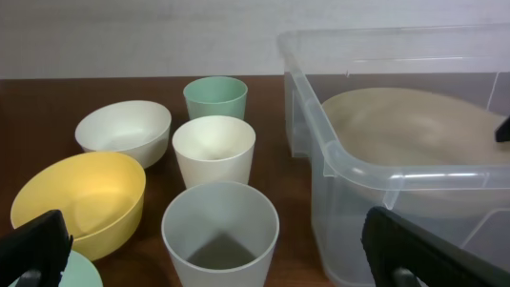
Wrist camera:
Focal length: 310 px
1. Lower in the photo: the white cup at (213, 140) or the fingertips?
the fingertips
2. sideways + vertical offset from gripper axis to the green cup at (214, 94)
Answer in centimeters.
0.7 to the left and 8.3 down
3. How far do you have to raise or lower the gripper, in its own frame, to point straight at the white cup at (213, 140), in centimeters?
9.7 down
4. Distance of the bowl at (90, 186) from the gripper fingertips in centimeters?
28.9
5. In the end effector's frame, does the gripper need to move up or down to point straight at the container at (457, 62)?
down
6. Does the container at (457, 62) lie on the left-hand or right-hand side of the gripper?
right
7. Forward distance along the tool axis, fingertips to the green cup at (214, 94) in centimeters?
31.0
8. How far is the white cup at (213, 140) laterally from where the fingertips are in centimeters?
0.7 to the left
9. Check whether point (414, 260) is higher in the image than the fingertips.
no
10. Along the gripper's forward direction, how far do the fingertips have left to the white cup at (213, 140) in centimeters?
21.5
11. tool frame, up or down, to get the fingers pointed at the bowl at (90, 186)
down
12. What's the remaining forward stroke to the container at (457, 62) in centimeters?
31.4
